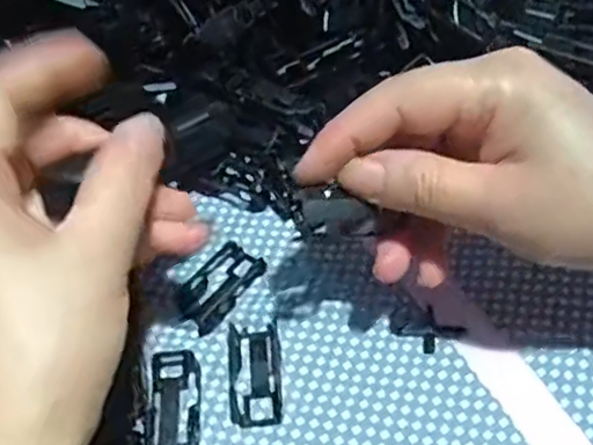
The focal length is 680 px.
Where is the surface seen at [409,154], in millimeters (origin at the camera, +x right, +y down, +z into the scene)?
(36, -22, 216)

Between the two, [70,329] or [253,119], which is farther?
[253,119]

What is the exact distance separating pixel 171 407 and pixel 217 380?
20 millimetres

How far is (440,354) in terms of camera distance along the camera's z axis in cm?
26.5

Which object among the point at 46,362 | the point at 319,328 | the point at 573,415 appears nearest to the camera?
the point at 46,362

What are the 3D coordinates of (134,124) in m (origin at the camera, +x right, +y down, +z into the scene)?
(-0.050, -0.030, 0.214)

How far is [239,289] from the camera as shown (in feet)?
0.945

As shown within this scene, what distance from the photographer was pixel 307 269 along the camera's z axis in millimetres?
290

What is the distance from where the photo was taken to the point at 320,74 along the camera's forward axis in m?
0.303

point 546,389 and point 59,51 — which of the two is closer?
point 59,51

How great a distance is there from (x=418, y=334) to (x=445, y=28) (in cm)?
13.3

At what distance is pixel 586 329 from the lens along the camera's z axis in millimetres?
264

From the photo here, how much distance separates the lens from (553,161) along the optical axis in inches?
7.69

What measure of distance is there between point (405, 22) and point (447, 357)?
0.146 meters

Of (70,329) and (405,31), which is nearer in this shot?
(70,329)

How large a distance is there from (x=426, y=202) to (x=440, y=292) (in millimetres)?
79

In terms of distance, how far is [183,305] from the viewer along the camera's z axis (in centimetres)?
28.6

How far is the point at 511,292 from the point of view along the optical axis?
274 millimetres

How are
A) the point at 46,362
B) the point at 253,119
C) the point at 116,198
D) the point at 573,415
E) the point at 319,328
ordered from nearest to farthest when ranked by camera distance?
the point at 46,362, the point at 116,198, the point at 573,415, the point at 319,328, the point at 253,119

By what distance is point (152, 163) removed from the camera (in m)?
0.208

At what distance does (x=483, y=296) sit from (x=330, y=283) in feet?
0.207

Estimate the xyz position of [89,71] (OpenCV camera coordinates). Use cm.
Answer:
(-6.7, -4.9, 22.2)

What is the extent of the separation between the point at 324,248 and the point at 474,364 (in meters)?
0.079
